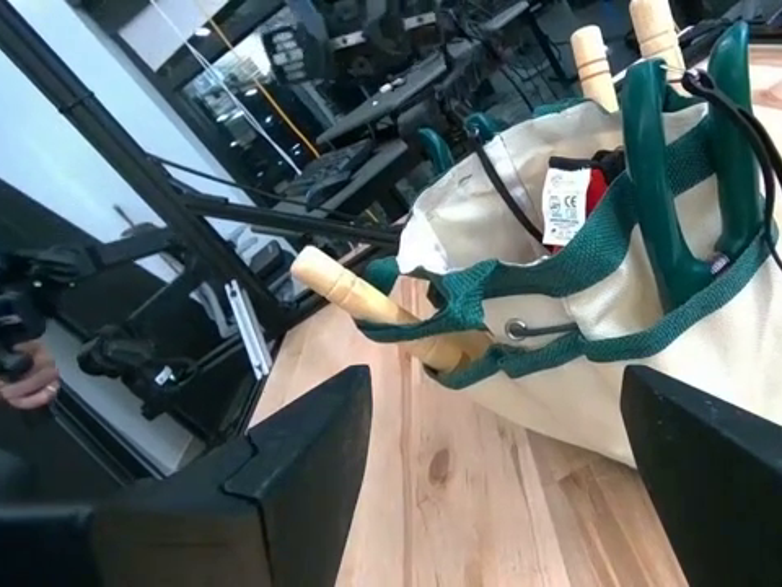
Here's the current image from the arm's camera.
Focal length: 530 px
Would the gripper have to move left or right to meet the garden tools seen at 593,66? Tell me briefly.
Right, as far as I can tell.
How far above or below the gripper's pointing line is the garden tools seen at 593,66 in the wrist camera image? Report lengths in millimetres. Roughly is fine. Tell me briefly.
Shift 71 millimetres up to line up.
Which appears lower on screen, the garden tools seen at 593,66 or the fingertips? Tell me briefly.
The fingertips are lower in the photo.
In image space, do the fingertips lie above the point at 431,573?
Yes.
